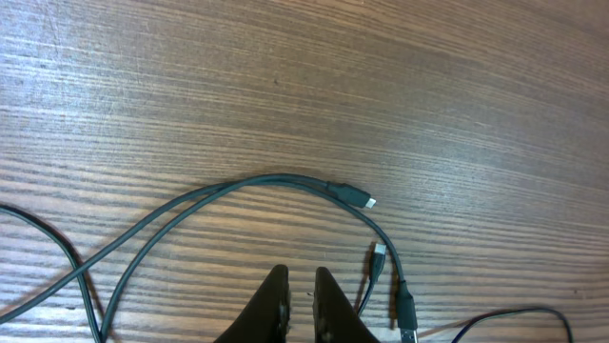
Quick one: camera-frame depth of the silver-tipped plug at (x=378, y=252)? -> 232 mm
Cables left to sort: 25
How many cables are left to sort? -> 25 cables
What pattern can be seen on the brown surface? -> Streaky wood grain
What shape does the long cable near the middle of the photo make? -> A curved arc
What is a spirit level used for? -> It is used to check whether a surface is level or upright.
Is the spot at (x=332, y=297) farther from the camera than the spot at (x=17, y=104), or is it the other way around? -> the spot at (x=17, y=104)
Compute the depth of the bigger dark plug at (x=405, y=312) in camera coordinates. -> 236 mm
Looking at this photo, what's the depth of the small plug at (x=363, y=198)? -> 219 mm
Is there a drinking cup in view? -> No, there isn't.
